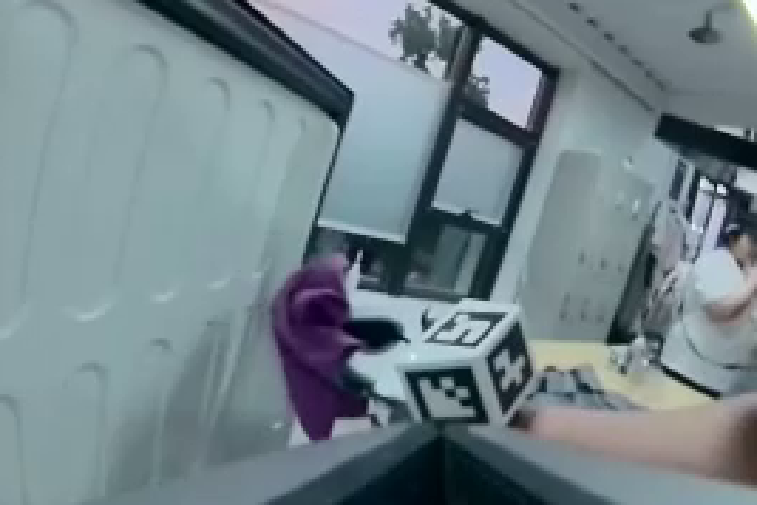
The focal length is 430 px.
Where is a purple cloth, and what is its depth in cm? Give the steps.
Position in the image: (313, 307)
Opposite edges: (281, 356), (359, 340)
Size in pixels = √((359 − 281)² + (356 − 340)²) = 80 px
Real size ≈ 6.6 cm
Distance = focal length × real size ÷ size in pixels = 430 × 6.6 ÷ 80 = 35.5 cm
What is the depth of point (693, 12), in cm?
222.9
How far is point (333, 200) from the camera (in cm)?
252.6
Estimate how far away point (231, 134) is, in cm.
26.0
